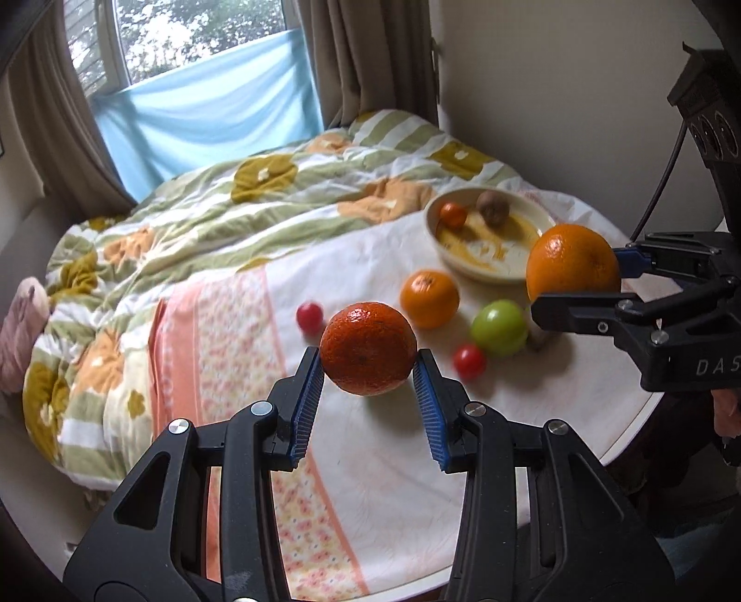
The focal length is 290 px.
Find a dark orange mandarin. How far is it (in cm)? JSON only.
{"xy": [368, 354], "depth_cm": 10.2}
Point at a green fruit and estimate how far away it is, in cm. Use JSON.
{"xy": [499, 327], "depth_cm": 23.4}
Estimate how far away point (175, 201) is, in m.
0.936
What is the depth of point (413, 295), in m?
0.272
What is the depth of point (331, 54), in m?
0.915
